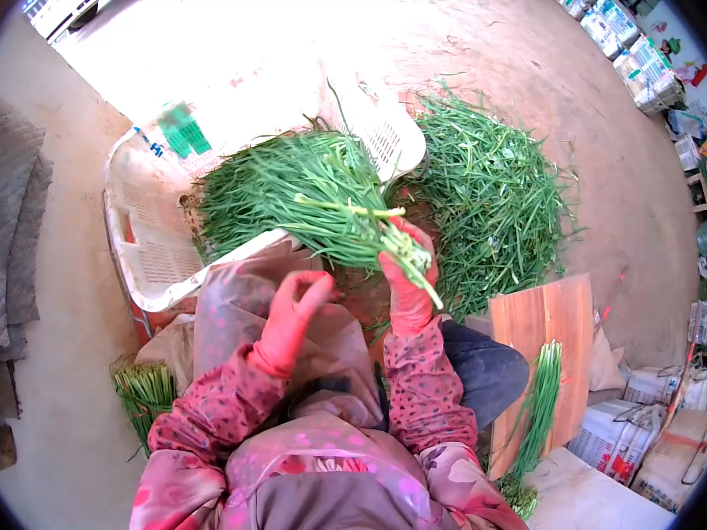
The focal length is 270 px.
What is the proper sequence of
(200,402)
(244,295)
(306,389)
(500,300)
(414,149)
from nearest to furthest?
(200,402)
(244,295)
(306,389)
(414,149)
(500,300)

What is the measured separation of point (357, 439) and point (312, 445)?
0.153ft

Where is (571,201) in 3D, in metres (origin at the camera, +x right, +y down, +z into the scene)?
(0.995, -0.289, 0.913)

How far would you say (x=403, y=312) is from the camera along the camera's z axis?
0.352 m

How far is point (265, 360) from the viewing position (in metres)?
0.296

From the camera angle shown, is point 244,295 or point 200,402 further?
point 244,295

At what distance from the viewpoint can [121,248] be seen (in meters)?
0.416

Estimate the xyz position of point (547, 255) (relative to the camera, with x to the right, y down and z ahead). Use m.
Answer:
(0.739, -0.038, 0.842)

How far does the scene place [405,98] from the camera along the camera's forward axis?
0.872m

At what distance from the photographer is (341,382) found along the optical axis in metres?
0.520

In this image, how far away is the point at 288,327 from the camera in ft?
0.982

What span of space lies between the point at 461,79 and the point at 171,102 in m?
1.149

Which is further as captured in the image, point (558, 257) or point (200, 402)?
point (558, 257)

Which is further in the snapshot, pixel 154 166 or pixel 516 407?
pixel 154 166

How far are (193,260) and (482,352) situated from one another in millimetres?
788

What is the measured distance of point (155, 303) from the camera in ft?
1.338

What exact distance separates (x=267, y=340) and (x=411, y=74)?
1.173 m

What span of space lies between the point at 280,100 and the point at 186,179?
0.398m

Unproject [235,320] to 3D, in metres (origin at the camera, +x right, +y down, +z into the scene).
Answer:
(-0.174, 0.082, 0.368)

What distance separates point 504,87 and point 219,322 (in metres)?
1.422

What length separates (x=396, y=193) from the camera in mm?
834

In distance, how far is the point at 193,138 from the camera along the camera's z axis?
0.620m

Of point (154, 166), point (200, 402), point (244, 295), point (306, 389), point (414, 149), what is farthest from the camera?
point (154, 166)
